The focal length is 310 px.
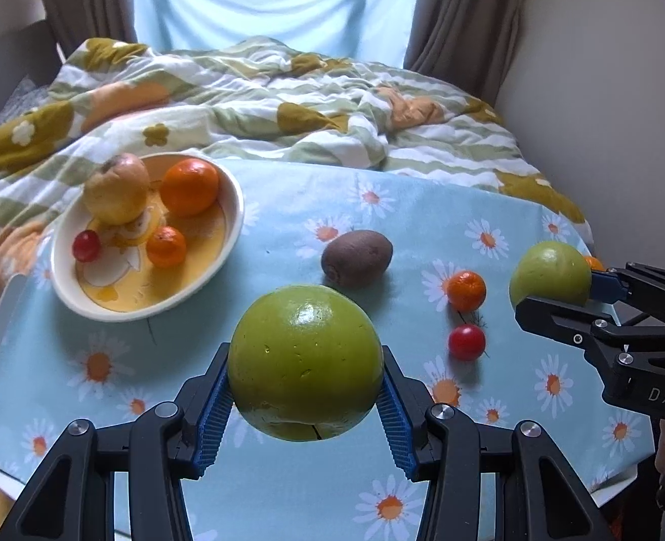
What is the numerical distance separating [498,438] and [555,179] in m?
1.119

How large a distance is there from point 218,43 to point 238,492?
162.8 centimetres

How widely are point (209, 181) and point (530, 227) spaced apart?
0.400 metres

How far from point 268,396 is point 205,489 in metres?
0.162

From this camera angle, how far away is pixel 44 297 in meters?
0.209

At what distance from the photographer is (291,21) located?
1079 mm

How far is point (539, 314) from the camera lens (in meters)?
0.130

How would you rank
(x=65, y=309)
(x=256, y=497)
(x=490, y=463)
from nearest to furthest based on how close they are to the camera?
(x=490, y=463), (x=256, y=497), (x=65, y=309)

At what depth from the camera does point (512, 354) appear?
10.14 inches

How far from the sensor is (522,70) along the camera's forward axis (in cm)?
91.0

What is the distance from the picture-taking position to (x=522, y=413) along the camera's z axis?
22.5cm

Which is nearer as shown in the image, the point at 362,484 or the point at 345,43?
the point at 362,484

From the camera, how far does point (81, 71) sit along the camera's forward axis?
2.004 ft

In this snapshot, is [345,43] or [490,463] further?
[345,43]

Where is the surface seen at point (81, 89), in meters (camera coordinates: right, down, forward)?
(-0.779, -0.583, 0.616)

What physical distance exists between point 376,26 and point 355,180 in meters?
1.306

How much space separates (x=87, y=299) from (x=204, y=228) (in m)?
0.130

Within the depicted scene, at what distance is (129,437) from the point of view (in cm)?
5.7

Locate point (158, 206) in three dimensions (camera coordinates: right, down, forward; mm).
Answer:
(-180, -68, 284)

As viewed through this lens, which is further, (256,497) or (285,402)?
(256,497)

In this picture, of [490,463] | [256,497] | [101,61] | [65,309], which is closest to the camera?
[490,463]

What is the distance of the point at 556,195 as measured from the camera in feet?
1.810

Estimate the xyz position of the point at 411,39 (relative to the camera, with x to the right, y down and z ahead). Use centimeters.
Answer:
(38.3, -103.6, 109.1)
